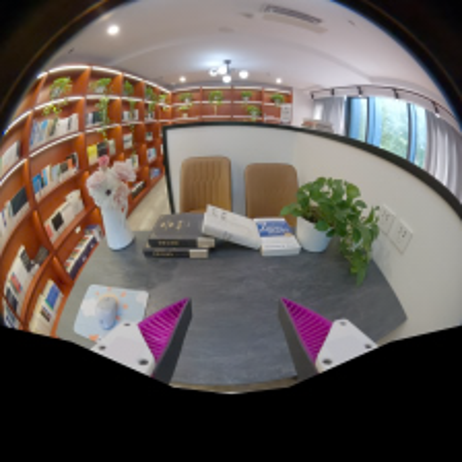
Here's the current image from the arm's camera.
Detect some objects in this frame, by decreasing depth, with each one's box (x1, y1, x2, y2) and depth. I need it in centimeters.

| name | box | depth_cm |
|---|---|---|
| potted green plant | [245, 105, 262, 122] | 381.9 |
| potted green plant | [208, 91, 223, 116] | 362.5 |
| potted green plant | [270, 93, 285, 105] | 358.1 |
| potted green plant | [179, 93, 192, 103] | 357.9 |
| brown chair | [179, 157, 231, 212] | 139.8 |
| brown chair | [243, 163, 299, 227] | 121.1 |
| blue and white book | [254, 219, 301, 256] | 66.7 |
| black book | [148, 212, 217, 250] | 63.0 |
| white book | [202, 204, 260, 250] | 61.4 |
| white vase | [101, 208, 134, 250] | 61.0 |
| white vase | [297, 217, 332, 252] | 60.2 |
| black book | [142, 243, 208, 258] | 59.4 |
| potted green plant | [280, 177, 380, 285] | 47.2 |
| pink flower | [111, 161, 136, 182] | 46.6 |

